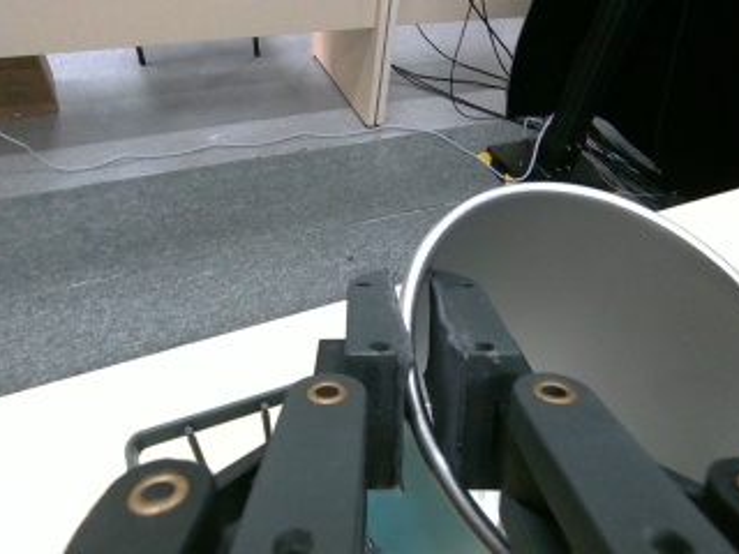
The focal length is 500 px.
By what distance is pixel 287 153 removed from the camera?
1.533 metres

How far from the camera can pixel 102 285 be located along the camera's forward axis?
1.131m

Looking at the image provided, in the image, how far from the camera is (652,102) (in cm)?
126.9

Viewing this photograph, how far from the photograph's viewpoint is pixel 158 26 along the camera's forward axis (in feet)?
4.007

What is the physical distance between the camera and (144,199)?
1.336 metres

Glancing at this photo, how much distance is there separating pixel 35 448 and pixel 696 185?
143.6 cm

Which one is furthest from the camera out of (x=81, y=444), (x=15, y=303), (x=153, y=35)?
(x=153, y=35)

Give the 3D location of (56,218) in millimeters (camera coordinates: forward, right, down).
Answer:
(1262, -790, -149)

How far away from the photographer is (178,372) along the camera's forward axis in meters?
0.298

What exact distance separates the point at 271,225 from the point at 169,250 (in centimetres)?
25.7

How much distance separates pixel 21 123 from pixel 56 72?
32.1cm

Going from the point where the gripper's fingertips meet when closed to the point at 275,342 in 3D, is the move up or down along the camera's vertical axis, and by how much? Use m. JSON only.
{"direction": "down", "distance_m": 0.034}

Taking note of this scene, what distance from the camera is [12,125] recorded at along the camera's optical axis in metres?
1.506

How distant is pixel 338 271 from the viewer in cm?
122.4

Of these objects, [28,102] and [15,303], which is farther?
[28,102]

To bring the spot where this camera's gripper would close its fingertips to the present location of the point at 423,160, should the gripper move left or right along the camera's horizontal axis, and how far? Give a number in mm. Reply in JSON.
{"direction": "right", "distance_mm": 160}

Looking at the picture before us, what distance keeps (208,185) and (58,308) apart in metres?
0.507

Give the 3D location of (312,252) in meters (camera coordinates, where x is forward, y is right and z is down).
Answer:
(1.260, -0.141, -0.061)

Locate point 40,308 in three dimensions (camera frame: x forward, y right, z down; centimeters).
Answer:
(107.3, -70.7, 6.7)

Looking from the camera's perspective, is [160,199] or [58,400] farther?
[160,199]

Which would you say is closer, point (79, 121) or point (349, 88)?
point (79, 121)

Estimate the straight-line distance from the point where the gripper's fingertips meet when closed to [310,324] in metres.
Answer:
0.224

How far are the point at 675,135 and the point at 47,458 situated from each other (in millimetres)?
1427

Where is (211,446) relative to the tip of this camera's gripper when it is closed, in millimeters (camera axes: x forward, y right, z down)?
(160, -97, 85)

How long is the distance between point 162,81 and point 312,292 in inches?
43.46

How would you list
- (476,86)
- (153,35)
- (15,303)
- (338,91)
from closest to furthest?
(15,303) < (153,35) < (338,91) < (476,86)

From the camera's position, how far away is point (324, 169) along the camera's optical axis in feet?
4.908
